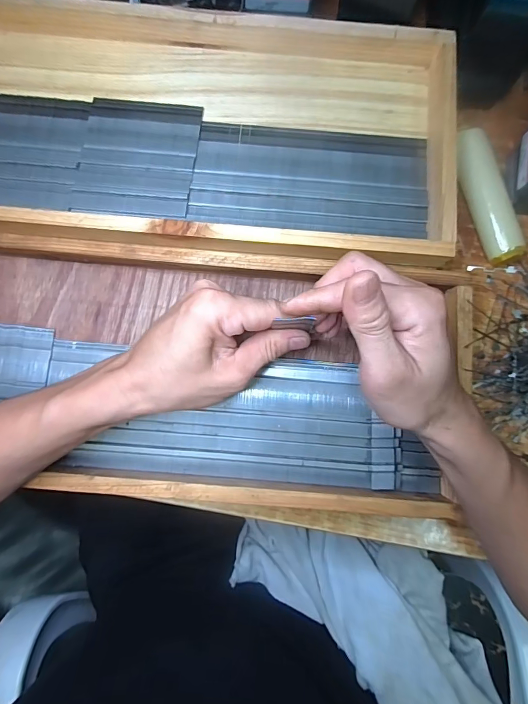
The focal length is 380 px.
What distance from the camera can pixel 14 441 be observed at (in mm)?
251

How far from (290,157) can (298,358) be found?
0.571 feet

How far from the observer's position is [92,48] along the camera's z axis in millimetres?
324

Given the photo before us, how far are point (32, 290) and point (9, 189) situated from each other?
0.282 feet

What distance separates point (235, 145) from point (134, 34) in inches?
5.23

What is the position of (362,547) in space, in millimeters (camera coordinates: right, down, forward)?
(117, 226, 472)

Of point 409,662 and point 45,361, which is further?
point 409,662

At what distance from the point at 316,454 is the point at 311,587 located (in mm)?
215

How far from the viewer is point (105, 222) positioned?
0.29m

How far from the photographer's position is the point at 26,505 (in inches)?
27.56

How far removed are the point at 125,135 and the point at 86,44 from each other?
98 mm

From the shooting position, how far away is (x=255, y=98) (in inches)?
12.67

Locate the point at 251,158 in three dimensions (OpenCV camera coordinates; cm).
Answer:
(-1.0, -16.9, 31.8)

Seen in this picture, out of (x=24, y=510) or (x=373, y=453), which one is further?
(x=24, y=510)

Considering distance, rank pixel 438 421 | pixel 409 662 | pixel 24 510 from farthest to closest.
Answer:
pixel 24 510 → pixel 409 662 → pixel 438 421

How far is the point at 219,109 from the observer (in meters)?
0.32

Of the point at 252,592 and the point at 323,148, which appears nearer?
the point at 323,148

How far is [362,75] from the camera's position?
1.058 feet

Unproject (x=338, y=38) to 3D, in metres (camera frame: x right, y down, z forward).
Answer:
(0.065, -0.271, 0.308)

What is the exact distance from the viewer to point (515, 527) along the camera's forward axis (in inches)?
10.16

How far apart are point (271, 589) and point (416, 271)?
1.286ft

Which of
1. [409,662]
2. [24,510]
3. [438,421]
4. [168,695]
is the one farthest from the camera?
[24,510]

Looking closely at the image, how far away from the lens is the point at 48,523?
0.70 metres
